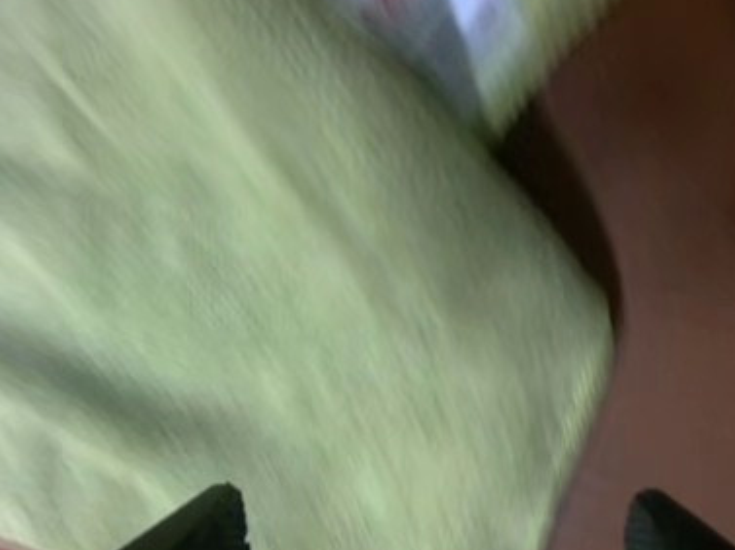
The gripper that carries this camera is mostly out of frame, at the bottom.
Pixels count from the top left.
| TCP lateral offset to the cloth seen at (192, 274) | Left: 60 mm. |
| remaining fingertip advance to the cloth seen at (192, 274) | 73 mm. |
